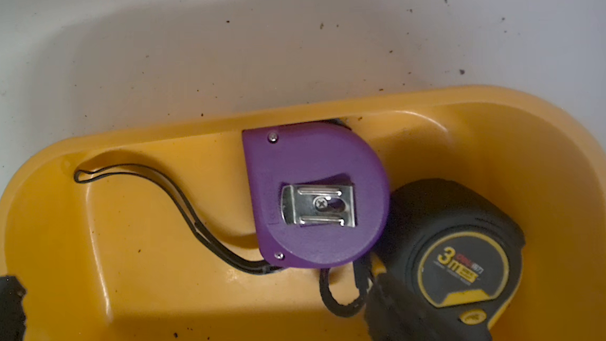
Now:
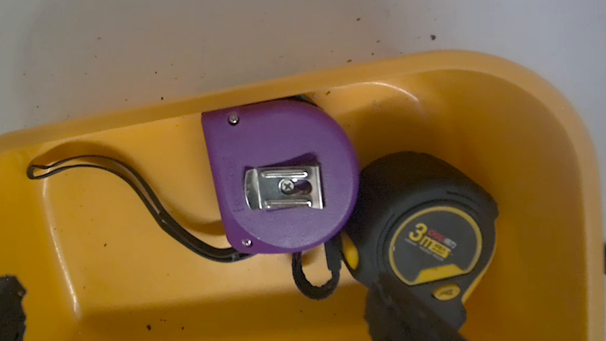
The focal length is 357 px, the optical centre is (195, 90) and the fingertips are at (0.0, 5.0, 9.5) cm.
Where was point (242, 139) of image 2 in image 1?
[279, 157]
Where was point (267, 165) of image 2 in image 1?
[303, 182]
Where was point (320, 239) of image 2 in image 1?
[350, 256]
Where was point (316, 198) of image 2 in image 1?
[349, 217]
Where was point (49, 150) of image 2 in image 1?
[95, 157]
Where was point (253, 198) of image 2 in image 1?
[289, 213]
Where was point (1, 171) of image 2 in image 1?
[54, 174]
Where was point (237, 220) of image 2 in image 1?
[271, 233]
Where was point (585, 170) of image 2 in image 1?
out of view
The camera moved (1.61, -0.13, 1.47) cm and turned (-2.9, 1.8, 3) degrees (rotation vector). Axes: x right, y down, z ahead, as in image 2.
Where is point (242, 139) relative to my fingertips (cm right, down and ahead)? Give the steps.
In image 1: (279, 157)
Lens distortion: small
Corrected for the turn = (279, 157) rotated by (2.9, -1.8, -3) degrees = (270, 134)
Disparity in x = 270 − 242 = 28 px
Pixels from centre = 270 − 195 = 75 px
Depth = (focal length × move right − pixels from centre × move ahead) / disparity = (357 × 1.61 − 75 × 1.47) / 28 = (574.77 − 110.25) / 28 = 464.52 / 28 = 16.6 cm
Right of the camera ≈ 2.2 cm
Down from the camera ≈ 2.1 cm
From the fingertips = (right, down, depth) − fingertips = (2.2, 2.1, 16.6) − (0.0, 5.0, 9.5) = (2.2, -2.9, 7.1) cm
Is that point where the fingertips would close? no
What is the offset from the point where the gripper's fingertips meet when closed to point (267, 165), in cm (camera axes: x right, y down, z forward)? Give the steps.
In image 1: (303, 182)
Lens distortion: small
Corrected for the turn = (303, 182) rotated by (2.9, -1.8, -3) degrees = (294, 157)
Disparity in x = 294 − 267 = 27 px
Pixels from centre = 294 − 195 = 99 px
Depth = (focal length × move right − pixels from centre × move ahead) / disparity = (357 × 1.61 − 99 × 1.47) / 27 = (574.77 − 145.53) / 27 = 429.24 / 27 = 15.9 cm
Right of the camera ≈ 3.3 cm
Down from the camera ≈ 3.1 cm
From the fingertips = (right, down, depth) − fingertips = (3.3, 3.1, 15.9) − (0.0, 5.0, 9.5) = (3.3, -1.9, 6.4) cm
Is that point where the fingertips would close? no
